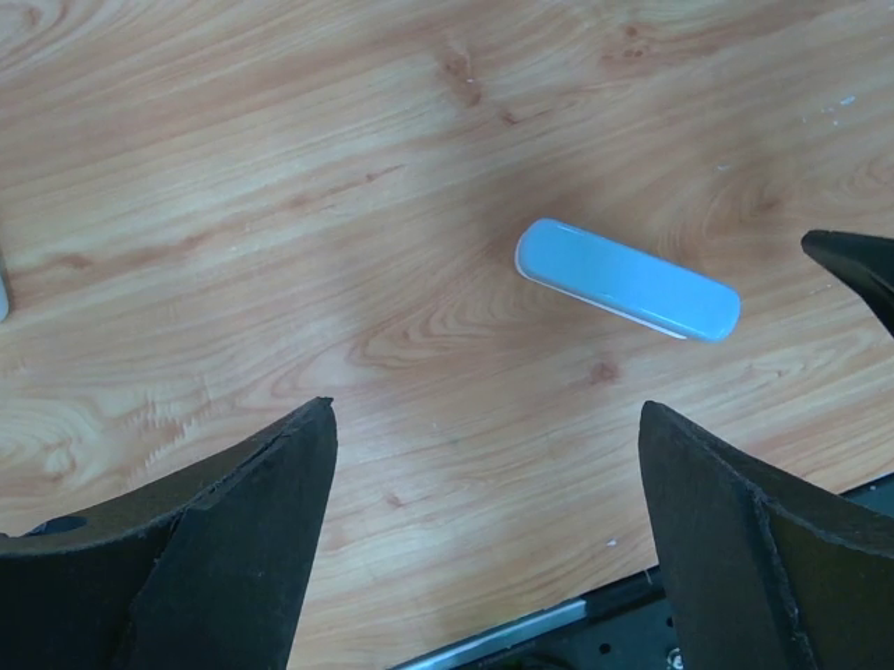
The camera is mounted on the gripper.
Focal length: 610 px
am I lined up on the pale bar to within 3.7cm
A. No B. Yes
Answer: A
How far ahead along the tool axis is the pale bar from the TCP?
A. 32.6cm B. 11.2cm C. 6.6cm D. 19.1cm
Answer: B
